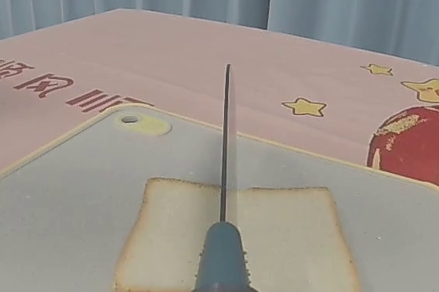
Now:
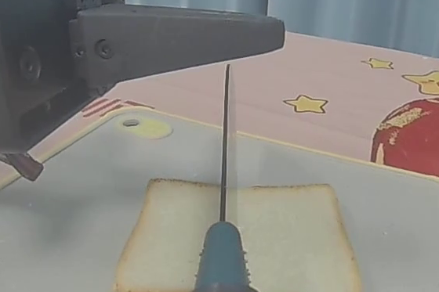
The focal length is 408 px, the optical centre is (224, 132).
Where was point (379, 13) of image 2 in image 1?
[380, 21]
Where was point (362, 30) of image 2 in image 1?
[362, 37]
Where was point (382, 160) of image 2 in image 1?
[379, 165]
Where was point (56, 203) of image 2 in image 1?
[54, 197]
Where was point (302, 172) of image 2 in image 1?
[298, 174]
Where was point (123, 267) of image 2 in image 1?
[118, 262]
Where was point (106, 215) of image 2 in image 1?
[102, 210]
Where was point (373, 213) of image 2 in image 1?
[368, 217]
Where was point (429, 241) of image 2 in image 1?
[422, 247]
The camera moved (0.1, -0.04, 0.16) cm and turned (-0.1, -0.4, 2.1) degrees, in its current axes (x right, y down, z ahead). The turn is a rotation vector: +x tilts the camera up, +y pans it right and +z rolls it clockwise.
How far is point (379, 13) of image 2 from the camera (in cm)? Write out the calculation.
Match in image 1: (380, 21)
Lens distortion: too large to triangulate
Estimated depth ≈ 95.1 cm
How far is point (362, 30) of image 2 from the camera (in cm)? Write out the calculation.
Match in image 1: (362, 37)
Lens distortion: too large to triangulate
Estimated depth ≈ 97.1 cm
